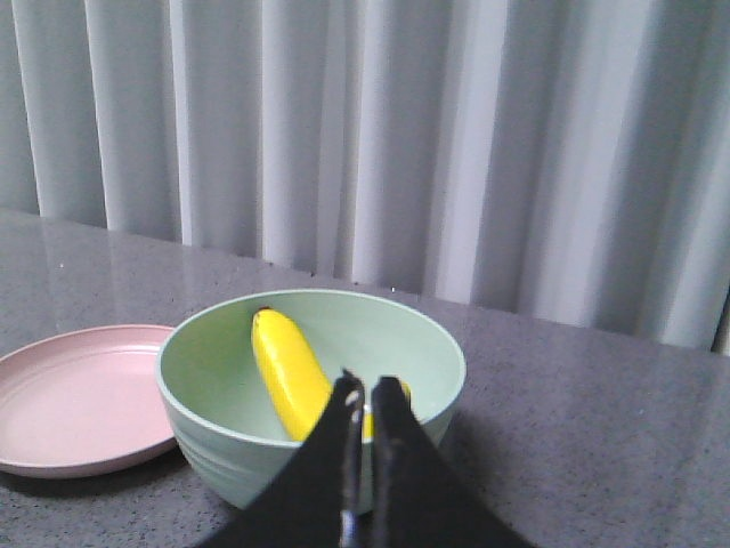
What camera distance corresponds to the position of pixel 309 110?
721 millimetres

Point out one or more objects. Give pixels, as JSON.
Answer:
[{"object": "bowl", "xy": [228, 422]}]

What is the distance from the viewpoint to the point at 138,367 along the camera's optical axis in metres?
0.502

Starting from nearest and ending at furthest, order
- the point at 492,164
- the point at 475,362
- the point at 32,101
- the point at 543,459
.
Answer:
the point at 543,459, the point at 475,362, the point at 492,164, the point at 32,101

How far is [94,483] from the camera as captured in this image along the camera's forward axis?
0.374 meters

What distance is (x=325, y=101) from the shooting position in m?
0.717

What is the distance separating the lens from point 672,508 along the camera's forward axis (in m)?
0.383

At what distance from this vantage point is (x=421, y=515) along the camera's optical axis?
0.069 m

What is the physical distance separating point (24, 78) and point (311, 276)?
0.538m

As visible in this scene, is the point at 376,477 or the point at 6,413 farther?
the point at 6,413

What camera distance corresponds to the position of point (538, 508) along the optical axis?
0.376m

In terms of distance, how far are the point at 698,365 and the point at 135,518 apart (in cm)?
54.0

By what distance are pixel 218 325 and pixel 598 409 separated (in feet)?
1.091

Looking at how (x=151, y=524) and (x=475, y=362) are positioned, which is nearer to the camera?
(x=151, y=524)

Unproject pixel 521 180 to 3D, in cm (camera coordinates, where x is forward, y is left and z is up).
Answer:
(65.2, -17.8, 9.5)

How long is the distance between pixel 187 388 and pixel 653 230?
1.693ft

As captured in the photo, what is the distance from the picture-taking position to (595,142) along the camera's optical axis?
1.982 feet

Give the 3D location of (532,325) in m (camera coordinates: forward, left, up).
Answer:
(0.652, -0.189, -0.074)
